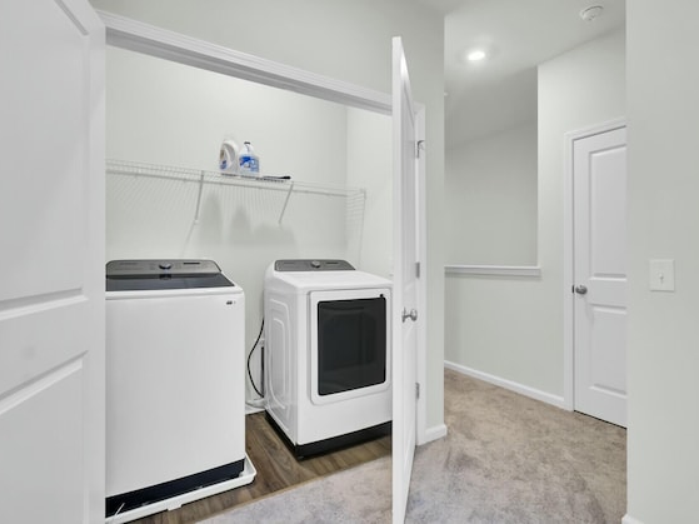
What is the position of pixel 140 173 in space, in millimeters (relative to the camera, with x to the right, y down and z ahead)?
(-1362, -581, 2422)

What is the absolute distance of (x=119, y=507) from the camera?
159 centimetres

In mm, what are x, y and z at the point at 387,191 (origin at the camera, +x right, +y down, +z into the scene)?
(298, -545, 2801)

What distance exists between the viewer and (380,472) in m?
1.89

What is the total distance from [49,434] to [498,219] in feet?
14.9

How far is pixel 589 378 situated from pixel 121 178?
3.43m

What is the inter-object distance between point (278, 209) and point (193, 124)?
0.83 metres

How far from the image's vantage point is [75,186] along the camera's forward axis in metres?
1.08

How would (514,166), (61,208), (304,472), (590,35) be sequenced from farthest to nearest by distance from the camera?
(514,166)
(590,35)
(304,472)
(61,208)

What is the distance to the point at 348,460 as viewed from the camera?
2012mm

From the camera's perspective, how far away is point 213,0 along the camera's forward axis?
1.54 metres

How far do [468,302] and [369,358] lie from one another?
161 cm

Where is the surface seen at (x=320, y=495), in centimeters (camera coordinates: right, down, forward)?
(-13, 110, 170)

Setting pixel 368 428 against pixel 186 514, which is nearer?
pixel 186 514

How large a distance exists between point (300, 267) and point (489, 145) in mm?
3202

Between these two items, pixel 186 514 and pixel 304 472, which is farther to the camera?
pixel 304 472

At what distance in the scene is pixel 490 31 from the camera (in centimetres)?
236

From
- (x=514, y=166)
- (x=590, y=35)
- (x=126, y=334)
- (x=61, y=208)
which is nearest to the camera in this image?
(x=61, y=208)

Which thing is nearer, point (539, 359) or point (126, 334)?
point (126, 334)

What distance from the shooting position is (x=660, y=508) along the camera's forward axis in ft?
4.21

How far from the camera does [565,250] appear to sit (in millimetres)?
2599

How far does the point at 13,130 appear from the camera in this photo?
32.6 inches

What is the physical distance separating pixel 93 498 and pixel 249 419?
1476 millimetres
